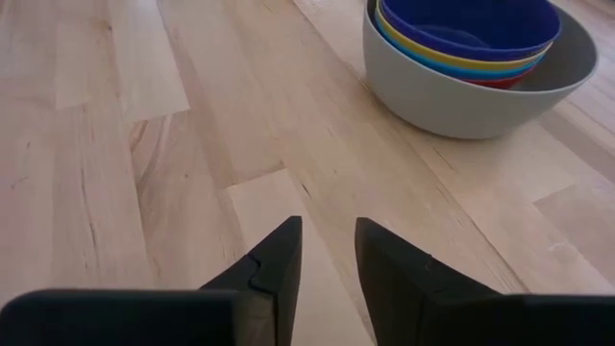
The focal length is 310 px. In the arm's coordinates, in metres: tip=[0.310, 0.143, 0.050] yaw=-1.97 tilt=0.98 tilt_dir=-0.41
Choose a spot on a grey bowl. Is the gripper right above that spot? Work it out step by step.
Grey bowl: pixel (452, 107)
Where the gripper would land: (324, 286)
Gap right in the picture ≈ 0.088 m
Gap up in the picture ≈ 0.110 m
Picture right, in the arm's axes = (cos(yaw), sin(yaw)) = (cos(-1.97), sin(-1.97)) = (-0.389, -0.921)
Picture up, in the arm's axes = (-sin(yaw), cos(yaw)) = (0.921, -0.389)
Move = gap right × picture right + gap up × picture up = 0.088 × (-0.389, -0.921) + 0.110 × (0.921, -0.389) = (0.067, -0.124) m
New position = tip + move = (0.310, 0.143) + (0.067, -0.124) = (0.377, 0.019) m
Distance to move = √(0.067² + (-0.124)²) = 0.141 m
Lined up (within 0.02 m)? 0.141 ≥ 0.02, so no
